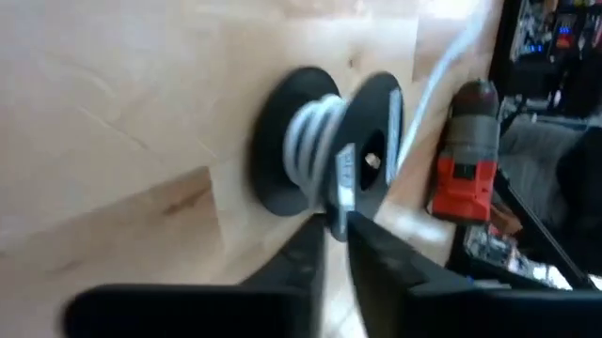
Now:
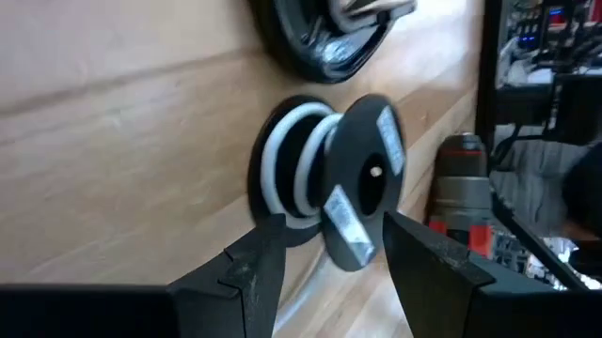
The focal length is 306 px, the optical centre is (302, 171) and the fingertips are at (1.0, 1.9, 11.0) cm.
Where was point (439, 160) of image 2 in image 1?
[454, 105]
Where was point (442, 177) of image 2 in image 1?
[455, 118]
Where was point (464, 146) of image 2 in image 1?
[479, 90]
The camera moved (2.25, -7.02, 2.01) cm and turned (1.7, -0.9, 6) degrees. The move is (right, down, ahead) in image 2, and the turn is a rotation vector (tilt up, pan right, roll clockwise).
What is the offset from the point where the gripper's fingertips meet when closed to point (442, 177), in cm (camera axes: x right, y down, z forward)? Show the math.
In image 1: (455, 118)
Lens distortion: small
With the camera's turn undone = (455, 118) rotated by (-1.7, 0.9, -6) degrees = (454, 111)
Parallax in y = 111 − 177 = -66 px
Pixels from centre = 111 − 171 = -60 px
Depth = (focal length × move down − pixels from centre × move ahead) / parallax = (306 × (-7.02) − (-60) × 2.01) / (-66) = (-2148.12 − (-120.6)) / (-66) = -2027.52 / (-66) = 30.7 cm
Right of the camera = (x − centre x) × depth / focal length = (442 − 302) × 30.7 / 306 = 14.0 cm
Down from the camera = (y − centre y) × depth / focal length = (177 − 171) × 30.7 / 306 = 0.6 cm
Offset = (right, down, depth) − fingertips = (14.0, 0.6, 30.7) − (1.0, 1.9, 11.0) = (13.0, -1.3, 19.7) cm
Would the fingertips close on that exact spot? no
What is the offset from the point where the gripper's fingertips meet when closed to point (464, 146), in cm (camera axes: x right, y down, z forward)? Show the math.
In image 1: (479, 90)
Lens distortion: small
With the camera's turn undone = (479, 90) rotated by (-1.7, 0.9, -6) degrees = (475, 81)
Parallax in y = 81 − 146 = -65 px
Pixels from centre = 81 − 171 = -90 px
Depth = (focal length × move down − pixels from centre × move ahead) / parallax = (306 × (-7.02) − (-90) × 2.01) / (-65) = (-2148.12 − (-180.9)) / (-65) = -1967.22 / (-65) = 30.3 cm
Right of the camera = (x − centre x) × depth / focal length = (464 − 302) × 30.3 / 306 = 16.0 cm
Down from the camera = (y − centre y) × depth / focal length = (146 − 171) × 30.3 / 306 = -2.5 cm
Offset = (right, down, depth) − fingertips = (16.0, -2.5, 30.3) − (1.0, 1.9, 11.0) = (15.0, -4.4, 19.3) cm
Would the fingertips close on that exact spot? no
